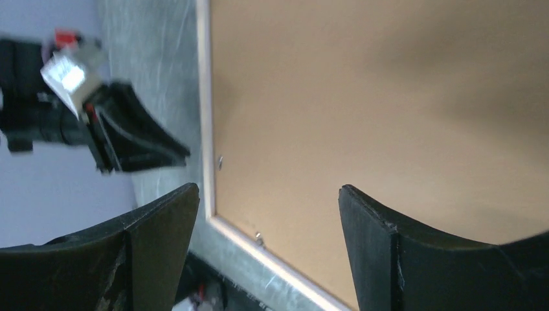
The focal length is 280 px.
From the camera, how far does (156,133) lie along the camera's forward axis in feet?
1.21

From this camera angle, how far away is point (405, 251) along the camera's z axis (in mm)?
71

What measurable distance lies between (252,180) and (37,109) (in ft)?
0.86

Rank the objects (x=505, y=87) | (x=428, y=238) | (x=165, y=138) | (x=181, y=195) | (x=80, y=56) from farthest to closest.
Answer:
(x=165, y=138), (x=80, y=56), (x=505, y=87), (x=181, y=195), (x=428, y=238)

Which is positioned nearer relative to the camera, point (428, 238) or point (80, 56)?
point (428, 238)

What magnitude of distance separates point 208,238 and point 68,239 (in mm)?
424

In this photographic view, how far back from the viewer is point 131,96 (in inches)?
13.51

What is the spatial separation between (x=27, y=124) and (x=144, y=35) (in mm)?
229

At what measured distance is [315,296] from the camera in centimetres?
31.6

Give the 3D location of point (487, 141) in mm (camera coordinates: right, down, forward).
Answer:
(134, -8, 179)

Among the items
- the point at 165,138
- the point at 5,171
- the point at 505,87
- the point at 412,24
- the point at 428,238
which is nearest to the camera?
the point at 428,238

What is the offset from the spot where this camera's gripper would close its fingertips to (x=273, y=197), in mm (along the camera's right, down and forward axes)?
(-2, 33, 187)

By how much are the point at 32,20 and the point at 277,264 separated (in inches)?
24.97

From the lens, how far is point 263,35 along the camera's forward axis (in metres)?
0.29

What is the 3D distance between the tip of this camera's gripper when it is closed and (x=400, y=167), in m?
0.13

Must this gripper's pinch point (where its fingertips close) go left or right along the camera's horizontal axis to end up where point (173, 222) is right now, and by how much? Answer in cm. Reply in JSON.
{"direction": "left", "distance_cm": 3.7}

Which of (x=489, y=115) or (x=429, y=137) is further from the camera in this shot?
(x=429, y=137)

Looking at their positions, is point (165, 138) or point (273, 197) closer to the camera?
point (273, 197)

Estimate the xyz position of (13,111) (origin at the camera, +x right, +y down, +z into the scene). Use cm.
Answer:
(-30.4, -4.9, 31.8)

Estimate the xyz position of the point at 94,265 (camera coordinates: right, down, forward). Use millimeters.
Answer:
(-44, 26, 65)

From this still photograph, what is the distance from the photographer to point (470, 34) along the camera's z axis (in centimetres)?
17.3

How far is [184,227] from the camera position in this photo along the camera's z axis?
127mm

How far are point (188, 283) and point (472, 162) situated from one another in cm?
49.3

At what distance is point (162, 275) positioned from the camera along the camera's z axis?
0.338 ft

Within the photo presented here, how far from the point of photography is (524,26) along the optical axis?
0.16 m

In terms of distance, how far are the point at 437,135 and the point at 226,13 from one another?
0.26 metres

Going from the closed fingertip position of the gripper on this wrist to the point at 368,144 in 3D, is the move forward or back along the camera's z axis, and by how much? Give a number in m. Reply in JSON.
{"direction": "forward", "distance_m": 0.088}
